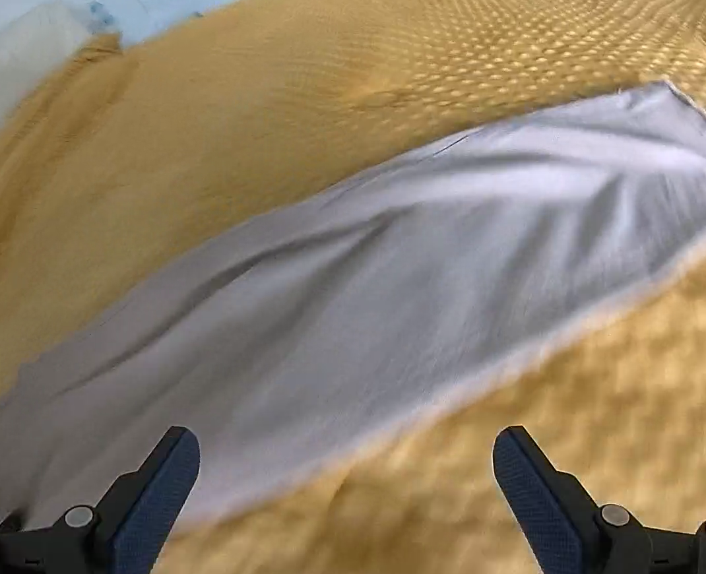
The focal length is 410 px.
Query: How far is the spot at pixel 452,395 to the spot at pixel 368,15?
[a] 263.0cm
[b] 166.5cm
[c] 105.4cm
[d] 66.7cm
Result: [d]
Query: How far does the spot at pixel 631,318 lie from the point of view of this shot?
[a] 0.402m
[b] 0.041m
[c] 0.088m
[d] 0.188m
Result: [d]
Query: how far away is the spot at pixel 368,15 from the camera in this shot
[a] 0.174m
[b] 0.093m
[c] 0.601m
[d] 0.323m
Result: [c]
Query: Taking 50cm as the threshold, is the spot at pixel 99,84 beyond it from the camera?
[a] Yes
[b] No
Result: [a]
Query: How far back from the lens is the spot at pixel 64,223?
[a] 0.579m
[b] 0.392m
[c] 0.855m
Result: [a]
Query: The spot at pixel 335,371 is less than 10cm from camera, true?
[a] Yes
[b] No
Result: [b]
